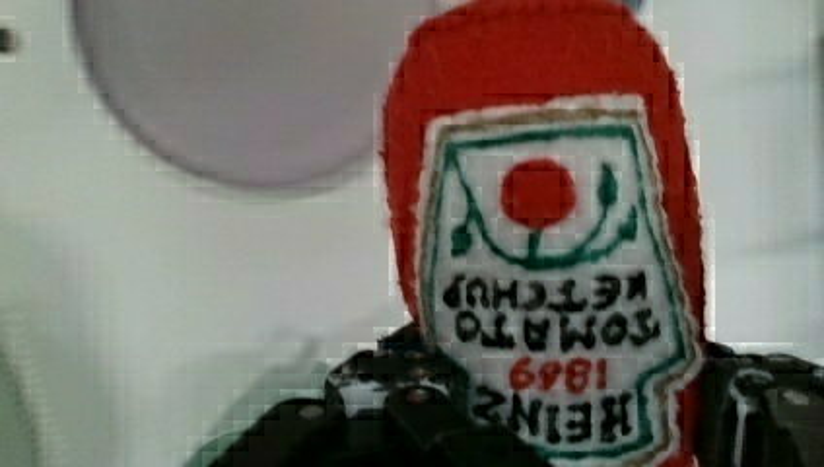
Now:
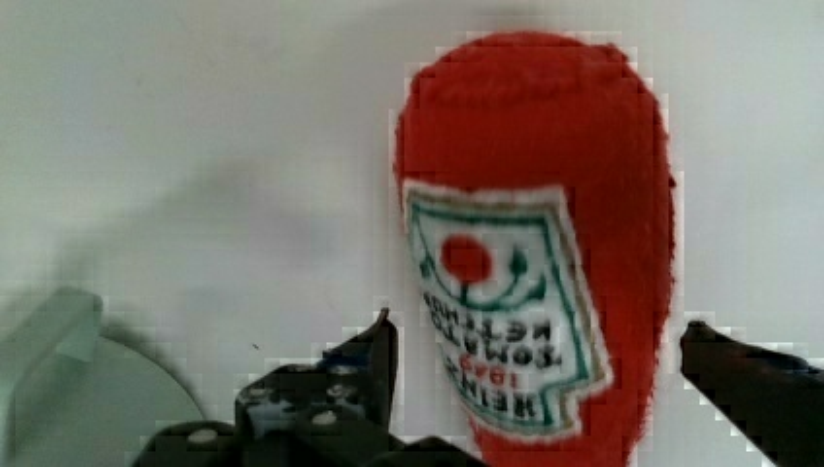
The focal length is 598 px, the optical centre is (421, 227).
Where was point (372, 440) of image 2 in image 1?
on the gripper
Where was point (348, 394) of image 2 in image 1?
on the gripper
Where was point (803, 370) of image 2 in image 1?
on the gripper
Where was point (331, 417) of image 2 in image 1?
on the gripper
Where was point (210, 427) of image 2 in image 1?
on the gripper
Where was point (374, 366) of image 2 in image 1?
on the gripper
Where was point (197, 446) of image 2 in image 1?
on the gripper
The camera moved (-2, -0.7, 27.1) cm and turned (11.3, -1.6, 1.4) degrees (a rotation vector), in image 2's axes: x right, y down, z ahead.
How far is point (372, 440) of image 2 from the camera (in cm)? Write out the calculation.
In image 1: it moves with the camera, so can't triangulate
Depth ≈ 9.6 cm
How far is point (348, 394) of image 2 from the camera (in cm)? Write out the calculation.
In image 1: it moves with the camera, so can't triangulate
Depth ≈ 11.3 cm
